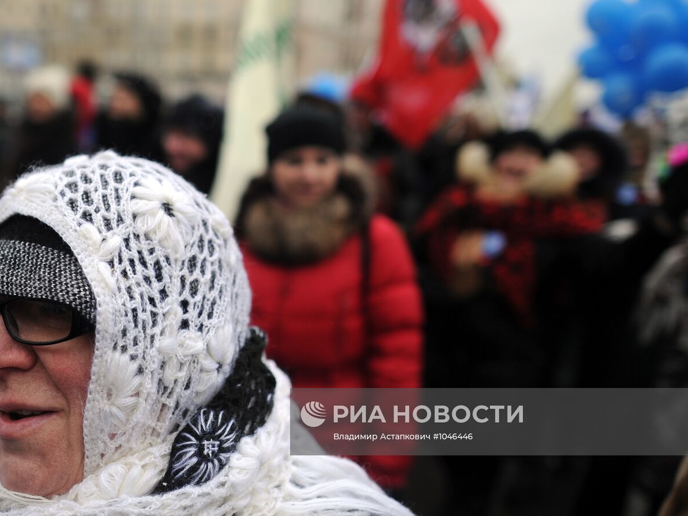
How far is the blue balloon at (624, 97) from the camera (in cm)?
478.5
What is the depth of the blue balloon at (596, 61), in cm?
507.4
